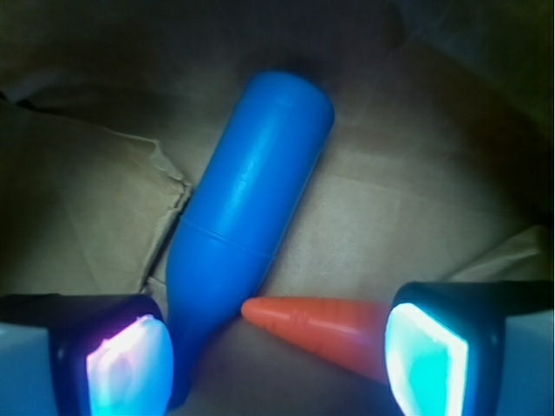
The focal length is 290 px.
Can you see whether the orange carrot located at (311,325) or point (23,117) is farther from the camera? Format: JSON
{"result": "point (23,117)"}
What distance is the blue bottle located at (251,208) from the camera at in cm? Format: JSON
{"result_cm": 8.4}
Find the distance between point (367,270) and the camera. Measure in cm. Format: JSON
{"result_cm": 10.8}
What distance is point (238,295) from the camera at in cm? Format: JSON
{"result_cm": 8.5}
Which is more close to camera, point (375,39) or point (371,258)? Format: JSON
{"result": "point (375,39)"}
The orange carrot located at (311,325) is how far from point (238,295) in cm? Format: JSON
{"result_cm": 2.3}
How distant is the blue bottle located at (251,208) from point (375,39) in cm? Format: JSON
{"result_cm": 6.6}
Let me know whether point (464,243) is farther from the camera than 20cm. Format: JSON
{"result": false}
